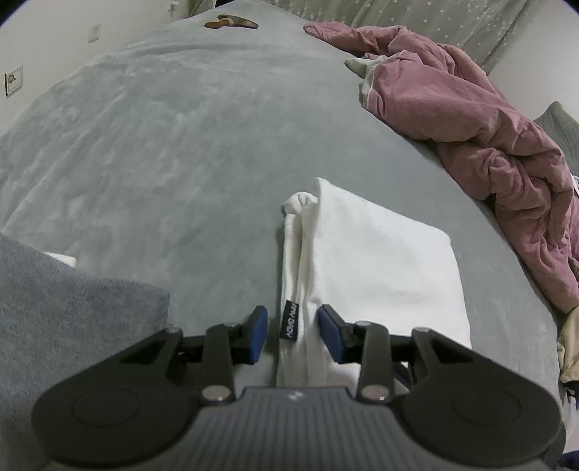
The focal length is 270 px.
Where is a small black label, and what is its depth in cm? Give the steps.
Position in the image: (288, 320)
Edges: (288, 340), (293, 301)
Size in the image = √((293 − 288)² + (340 − 301)²) = 39 px
Real size ≈ 2.3 cm
Distance = focal length × real size ÷ size in the image = 270 × 2.3 ÷ 39 = 15.9 cm
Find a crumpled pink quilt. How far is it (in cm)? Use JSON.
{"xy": [470, 108], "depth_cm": 35.7}
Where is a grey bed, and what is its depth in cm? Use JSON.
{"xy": [173, 152], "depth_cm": 20.9}
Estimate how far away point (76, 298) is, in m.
0.085
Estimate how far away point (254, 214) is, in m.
0.211
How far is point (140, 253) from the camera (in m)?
0.156
